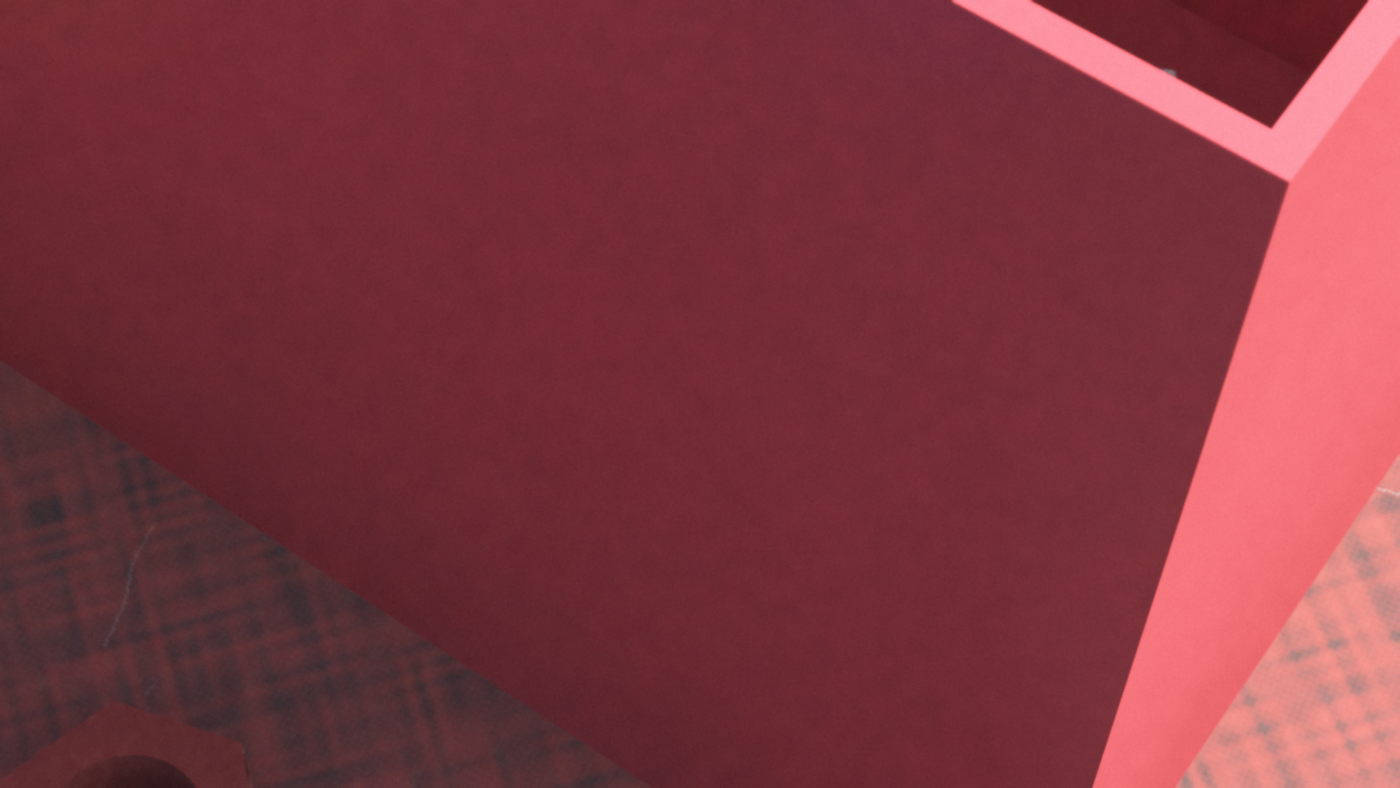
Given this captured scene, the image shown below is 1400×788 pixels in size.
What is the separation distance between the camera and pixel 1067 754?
379 millimetres

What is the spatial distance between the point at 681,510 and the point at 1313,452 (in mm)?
88

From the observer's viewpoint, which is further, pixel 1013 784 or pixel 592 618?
pixel 592 618

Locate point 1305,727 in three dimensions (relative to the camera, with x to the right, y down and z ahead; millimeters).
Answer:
(102, 56, 484)

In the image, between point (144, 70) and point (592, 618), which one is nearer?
point (144, 70)

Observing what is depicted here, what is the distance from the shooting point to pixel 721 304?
0.349 metres

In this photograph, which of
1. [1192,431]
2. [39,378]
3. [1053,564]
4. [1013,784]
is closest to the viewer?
[1192,431]

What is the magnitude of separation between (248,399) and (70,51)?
0.242ft

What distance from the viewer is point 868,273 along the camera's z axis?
325 millimetres

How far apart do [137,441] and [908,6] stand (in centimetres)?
25.4

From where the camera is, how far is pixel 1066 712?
1.216 ft

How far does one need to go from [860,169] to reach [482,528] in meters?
0.147

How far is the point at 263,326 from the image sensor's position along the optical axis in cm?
43.7

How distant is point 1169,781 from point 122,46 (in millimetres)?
202

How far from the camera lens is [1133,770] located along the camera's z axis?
412 mm

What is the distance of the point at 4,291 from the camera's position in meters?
0.492

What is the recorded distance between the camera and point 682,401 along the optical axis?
37.3 cm

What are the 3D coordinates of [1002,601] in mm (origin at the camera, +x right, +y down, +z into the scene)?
(38, 26, 360)

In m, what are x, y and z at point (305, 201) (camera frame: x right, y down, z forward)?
(-0.054, -0.027, 0.398)

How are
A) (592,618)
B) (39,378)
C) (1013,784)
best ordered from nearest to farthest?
1. (1013,784)
2. (592,618)
3. (39,378)

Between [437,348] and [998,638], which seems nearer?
[998,638]

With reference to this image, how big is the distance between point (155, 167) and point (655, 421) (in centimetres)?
9.0

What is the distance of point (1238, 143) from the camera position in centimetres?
27.2
